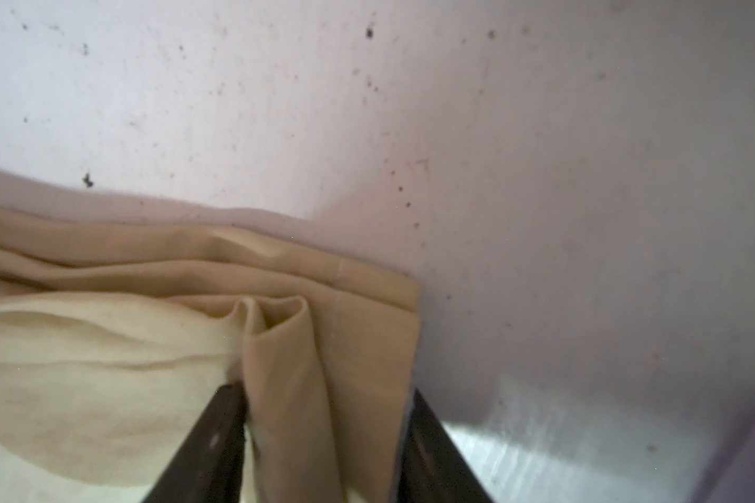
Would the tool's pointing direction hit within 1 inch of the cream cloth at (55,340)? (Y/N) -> N
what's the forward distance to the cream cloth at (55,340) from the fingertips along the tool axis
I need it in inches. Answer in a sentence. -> Along the tool axis, the cream cloth at (55,340) sits beyond the tool tip by 0.3 inches.
